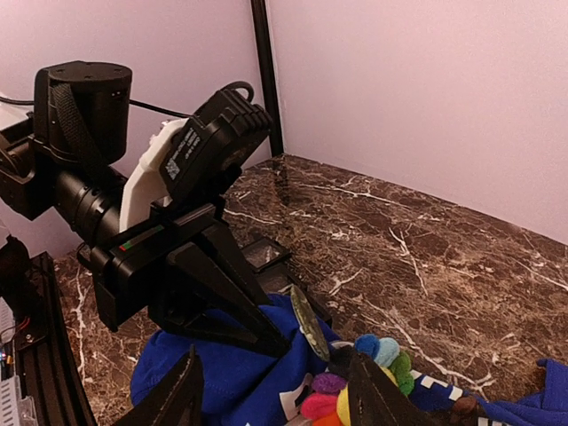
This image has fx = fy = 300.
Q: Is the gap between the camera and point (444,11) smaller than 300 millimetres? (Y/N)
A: N
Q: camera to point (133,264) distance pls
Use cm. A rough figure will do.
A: 14 centimetres
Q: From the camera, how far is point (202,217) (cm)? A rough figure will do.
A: 18 centimetres
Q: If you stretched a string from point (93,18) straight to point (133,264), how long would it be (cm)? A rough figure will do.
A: 64 centimetres
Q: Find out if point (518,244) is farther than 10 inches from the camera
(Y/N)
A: Y
